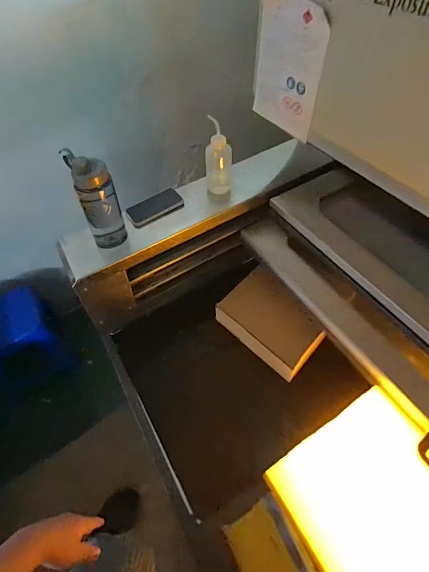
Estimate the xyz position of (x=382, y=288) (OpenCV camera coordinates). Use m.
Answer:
(0.472, -0.013, 1.047)

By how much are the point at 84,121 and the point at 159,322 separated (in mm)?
967

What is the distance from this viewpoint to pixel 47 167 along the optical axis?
1.393 meters

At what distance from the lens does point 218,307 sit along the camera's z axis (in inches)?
41.13

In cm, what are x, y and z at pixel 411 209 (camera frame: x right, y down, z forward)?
(53.2, -22.5, 96.7)

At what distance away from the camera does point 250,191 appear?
3.568 ft

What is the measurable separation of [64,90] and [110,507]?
154.4 centimetres

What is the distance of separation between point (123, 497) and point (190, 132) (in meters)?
1.508

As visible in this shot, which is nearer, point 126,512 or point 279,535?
point 279,535

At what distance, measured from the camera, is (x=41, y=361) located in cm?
151.2

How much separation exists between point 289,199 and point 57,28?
103.9 cm

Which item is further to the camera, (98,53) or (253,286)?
(98,53)

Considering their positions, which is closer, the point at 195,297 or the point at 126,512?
the point at 195,297

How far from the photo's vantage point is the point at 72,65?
3.822ft

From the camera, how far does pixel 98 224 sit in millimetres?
778

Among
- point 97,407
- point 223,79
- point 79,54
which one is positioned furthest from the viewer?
point 97,407

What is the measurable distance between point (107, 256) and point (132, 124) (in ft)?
2.877

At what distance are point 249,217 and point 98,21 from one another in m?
0.956

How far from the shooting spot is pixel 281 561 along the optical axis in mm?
805

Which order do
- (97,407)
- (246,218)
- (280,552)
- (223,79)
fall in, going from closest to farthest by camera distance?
(280,552)
(246,218)
(223,79)
(97,407)

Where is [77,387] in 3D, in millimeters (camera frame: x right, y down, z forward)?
(-629, 432, 1576)

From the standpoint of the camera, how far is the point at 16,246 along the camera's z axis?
1490 millimetres

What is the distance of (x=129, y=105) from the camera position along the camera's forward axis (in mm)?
1380
